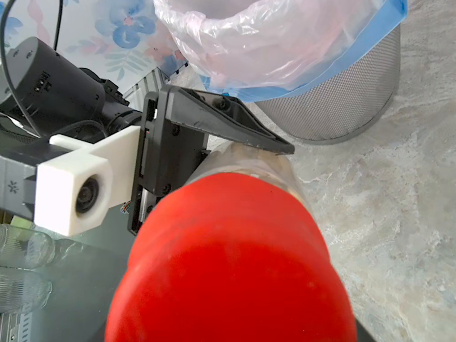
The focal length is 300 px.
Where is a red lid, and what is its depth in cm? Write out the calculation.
Position in the image: (232, 332)
Opposite edges: (114, 298), (347, 298)
Size in pixels = 347 − 114 = 233 px
Real size ≈ 5.7 cm
Depth = focal length × real size ÷ size in pixels = 300 × 5.7 ÷ 233 = 7.3 cm
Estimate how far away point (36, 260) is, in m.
0.686
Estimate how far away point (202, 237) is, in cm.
6.9
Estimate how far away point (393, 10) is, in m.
0.285
